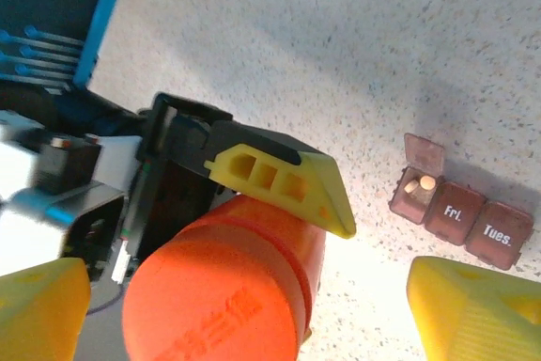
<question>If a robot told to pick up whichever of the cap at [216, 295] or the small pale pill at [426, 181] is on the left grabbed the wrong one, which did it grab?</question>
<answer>The small pale pill</answer>
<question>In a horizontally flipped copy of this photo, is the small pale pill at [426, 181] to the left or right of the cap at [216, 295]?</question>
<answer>Left</answer>
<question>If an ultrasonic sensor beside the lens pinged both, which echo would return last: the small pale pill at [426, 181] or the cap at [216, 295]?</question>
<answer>The small pale pill</answer>
